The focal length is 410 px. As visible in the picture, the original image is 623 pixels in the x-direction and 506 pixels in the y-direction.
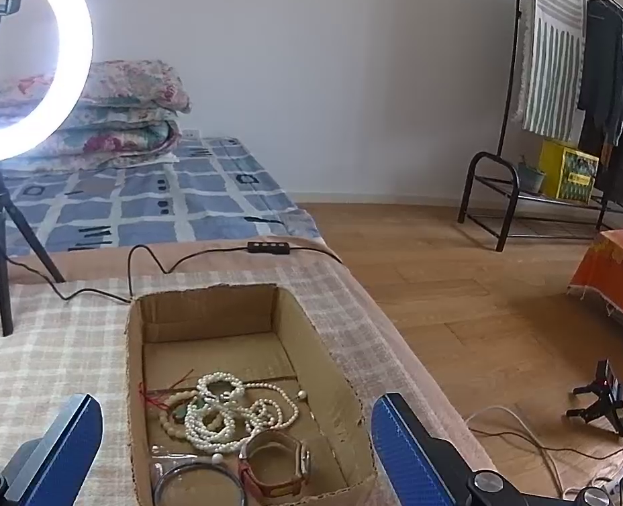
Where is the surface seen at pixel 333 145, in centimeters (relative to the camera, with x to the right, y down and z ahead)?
(10.9, -48.9, 184.3)

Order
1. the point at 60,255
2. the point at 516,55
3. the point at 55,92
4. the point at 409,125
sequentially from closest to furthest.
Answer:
1. the point at 55,92
2. the point at 60,255
3. the point at 516,55
4. the point at 409,125

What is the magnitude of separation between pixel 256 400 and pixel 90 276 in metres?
0.335

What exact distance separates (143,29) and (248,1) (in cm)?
43.3

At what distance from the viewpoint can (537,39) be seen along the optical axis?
147.3 cm

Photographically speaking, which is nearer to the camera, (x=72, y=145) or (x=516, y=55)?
(x=72, y=145)

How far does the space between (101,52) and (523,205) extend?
2261 millimetres

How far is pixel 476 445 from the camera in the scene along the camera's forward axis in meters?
0.371

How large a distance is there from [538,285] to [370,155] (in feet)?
3.140

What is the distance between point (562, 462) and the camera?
707mm

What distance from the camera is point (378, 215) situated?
1900 millimetres

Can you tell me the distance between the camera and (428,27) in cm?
170.7

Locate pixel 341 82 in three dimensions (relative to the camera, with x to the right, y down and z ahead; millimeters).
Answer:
(153, -752, 1718)

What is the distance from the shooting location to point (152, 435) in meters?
0.313

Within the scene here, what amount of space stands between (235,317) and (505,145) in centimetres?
193.5

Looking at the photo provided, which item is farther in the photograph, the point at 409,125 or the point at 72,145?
the point at 409,125

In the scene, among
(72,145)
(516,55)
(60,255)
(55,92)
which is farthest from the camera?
(516,55)

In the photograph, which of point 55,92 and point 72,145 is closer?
point 55,92

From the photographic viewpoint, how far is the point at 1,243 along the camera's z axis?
40.1cm

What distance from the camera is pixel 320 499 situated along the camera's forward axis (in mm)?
229

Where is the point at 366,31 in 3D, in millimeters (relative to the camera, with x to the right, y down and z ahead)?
(278, -980, 1641)

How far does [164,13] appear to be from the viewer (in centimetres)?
135.2

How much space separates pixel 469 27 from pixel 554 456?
6.211 feet
